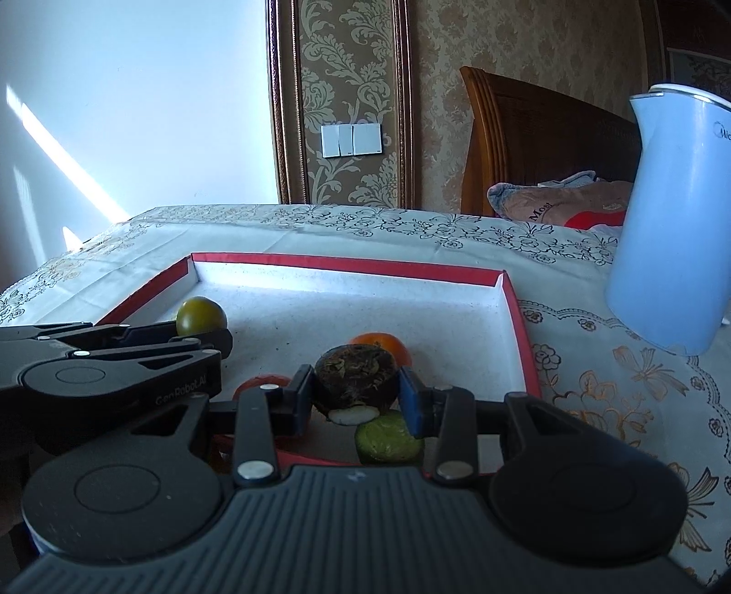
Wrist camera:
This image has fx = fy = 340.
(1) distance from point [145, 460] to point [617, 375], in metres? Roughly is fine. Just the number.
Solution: 0.27
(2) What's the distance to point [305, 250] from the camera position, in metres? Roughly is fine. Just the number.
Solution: 0.41
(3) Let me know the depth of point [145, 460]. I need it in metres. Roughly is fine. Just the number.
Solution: 0.05
